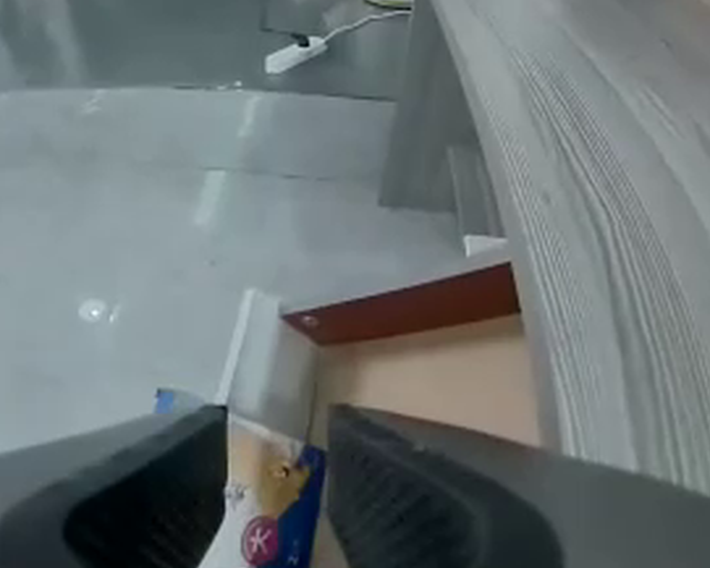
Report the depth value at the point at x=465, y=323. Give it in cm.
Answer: 27.2 centimetres
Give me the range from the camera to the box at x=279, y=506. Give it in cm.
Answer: 23.7 centimetres
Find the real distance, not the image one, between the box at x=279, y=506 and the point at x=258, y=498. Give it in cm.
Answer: 1.5 centimetres
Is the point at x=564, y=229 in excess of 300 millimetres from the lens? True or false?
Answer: false
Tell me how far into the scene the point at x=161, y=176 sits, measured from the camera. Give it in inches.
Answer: 41.6 inches
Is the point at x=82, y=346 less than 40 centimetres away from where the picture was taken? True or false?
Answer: false
